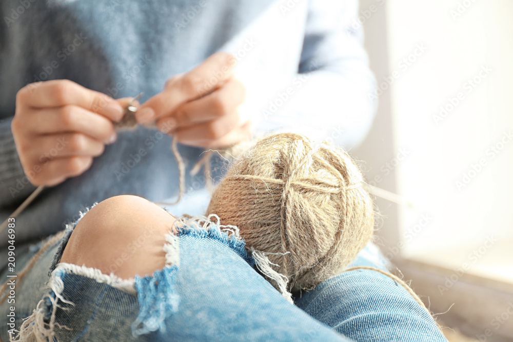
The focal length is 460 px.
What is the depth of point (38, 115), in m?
0.426
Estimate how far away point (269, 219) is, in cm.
31.0
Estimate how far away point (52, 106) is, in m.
0.425
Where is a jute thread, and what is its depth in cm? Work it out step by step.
Location: (298, 206)
Edge pixels: (236, 160), (358, 251)
Span in pixels = sqrt((358 - 236)^2 + (251 - 160)^2) = 152 px
True span: about 10.3 cm
Depth = focal length * true span / span in pixels = 460 * 10.3 / 152 = 31.2 cm
